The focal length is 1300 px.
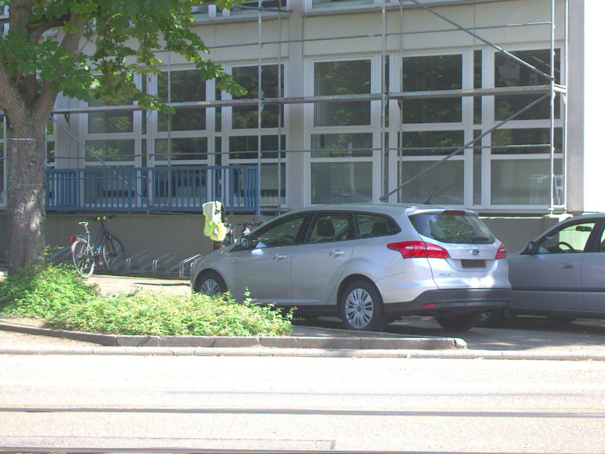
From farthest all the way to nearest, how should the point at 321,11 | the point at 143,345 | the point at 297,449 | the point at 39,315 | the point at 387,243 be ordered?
1. the point at 321,11
2. the point at 39,315
3. the point at 387,243
4. the point at 143,345
5. the point at 297,449

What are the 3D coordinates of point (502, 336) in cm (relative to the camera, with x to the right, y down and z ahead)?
(227, 122, 1468)

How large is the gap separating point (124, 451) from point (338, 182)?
17.9 metres

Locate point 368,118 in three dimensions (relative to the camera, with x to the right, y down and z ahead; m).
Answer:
(1.37, -2.22, 26.68)

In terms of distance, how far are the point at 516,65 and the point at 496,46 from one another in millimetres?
3683

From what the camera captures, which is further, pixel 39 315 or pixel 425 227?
pixel 39 315

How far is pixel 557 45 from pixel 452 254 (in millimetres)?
9645

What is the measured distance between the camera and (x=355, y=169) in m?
24.6

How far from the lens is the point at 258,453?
737cm

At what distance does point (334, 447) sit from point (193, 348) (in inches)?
212

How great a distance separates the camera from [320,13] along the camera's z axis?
81.0 feet

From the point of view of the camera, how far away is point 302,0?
24789mm

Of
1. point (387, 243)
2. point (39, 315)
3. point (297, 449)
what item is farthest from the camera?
point (39, 315)

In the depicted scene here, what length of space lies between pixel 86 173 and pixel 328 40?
547 cm

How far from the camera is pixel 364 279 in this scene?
14566 mm

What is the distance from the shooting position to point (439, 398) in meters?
9.75

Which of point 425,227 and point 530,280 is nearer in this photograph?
point 425,227

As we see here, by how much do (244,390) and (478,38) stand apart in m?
14.1

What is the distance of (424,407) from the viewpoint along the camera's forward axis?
925cm

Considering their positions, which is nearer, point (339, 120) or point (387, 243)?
point (387, 243)

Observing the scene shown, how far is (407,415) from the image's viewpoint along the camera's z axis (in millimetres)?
8725

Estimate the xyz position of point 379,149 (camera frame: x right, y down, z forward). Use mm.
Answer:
(1367, -1362, 23015)

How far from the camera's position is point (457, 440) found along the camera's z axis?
7.88 metres
